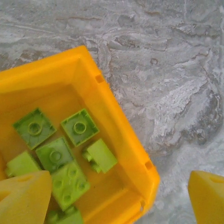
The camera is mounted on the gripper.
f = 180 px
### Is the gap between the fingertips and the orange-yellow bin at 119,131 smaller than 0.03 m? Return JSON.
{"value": false}

